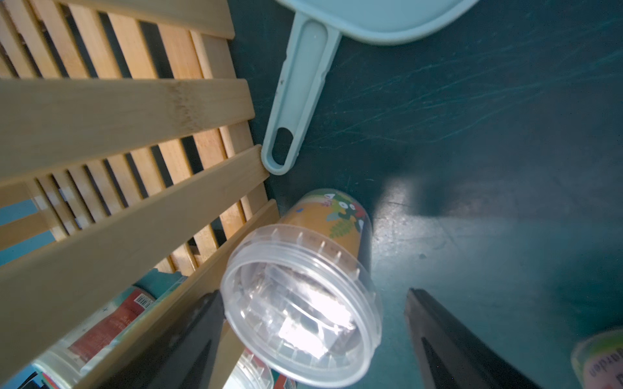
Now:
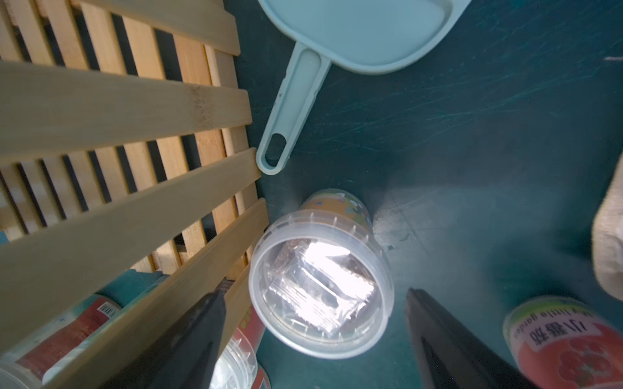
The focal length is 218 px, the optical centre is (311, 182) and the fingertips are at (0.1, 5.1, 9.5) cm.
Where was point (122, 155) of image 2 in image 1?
[129, 159]
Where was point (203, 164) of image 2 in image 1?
[205, 167]
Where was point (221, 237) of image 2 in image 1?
[230, 243]
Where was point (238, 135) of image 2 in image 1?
[240, 132]
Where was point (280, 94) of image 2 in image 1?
[282, 80]
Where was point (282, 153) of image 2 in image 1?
[289, 149]
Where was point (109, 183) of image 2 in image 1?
[123, 188]
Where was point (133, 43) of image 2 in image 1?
[121, 39]
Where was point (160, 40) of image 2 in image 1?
[146, 32]
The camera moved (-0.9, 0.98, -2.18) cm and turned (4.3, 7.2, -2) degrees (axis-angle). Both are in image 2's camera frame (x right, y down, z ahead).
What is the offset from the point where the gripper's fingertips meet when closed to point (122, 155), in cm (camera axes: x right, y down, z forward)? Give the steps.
Match in image 1: (129, 159)
Lens distortion: small
Corrected for the turn = (129, 159) rotated by (-4.3, -7.2, 2) degrees = (79, 166)
Disparity in x = 79 - 122 = -43 px
Pixels from centre = 79 - 311 = -232 px
Depth = (focal length · move right - pixels from centre · move ahead) / disparity = (218 · (-0.9) - (-232) · (-2.18)) / (-43) = (-196.2 - 505.76) / (-43) = -701.96 / (-43) = 16.3 cm
Right of the camera = (x - centre x) · depth / focal length = (122 - 311) · 16.3 / 218 = -14.1 cm
Down from the camera = (y - centre y) · depth / focal length = (155 - 182) · 16.3 / 218 = -2.0 cm
From the fingertips = (right, down, depth) - fingertips = (-14.1, -2.0, 16.3) - (0.1, 5.1, 9.5) = (-14.2, -7.1, 6.8) cm
Between the fingers? no
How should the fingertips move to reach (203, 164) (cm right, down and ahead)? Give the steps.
Match in image 1: (205, 167)
Lens distortion: small
Corrected for the turn = (205, 167) rotated by (-4.3, -7.2, 2) degrees = (169, 178)
Disparity in x = 169 - 203 = -34 px
Pixels from centre = 169 - 311 = -142 px
Depth = (focal length · move right - pixels from centre · move ahead) / disparity = (218 · (-0.9) - (-142) · (-2.18)) / (-34) = (-196.2 - 309.56) / (-34) = -505.76 / (-34) = 14.9 cm
Right of the camera = (x - centre x) · depth / focal length = (203 - 311) · 14.9 / 218 = -7.4 cm
Down from the camera = (y - centre y) · depth / focal length = (164 - 182) · 14.9 / 218 = -1.2 cm
From the fingertips = (right, down, depth) - fingertips = (-7.4, -1.2, 14.9) - (0.1, 5.1, 9.5) = (-7.5, -6.3, 5.4) cm
Between the fingers? no
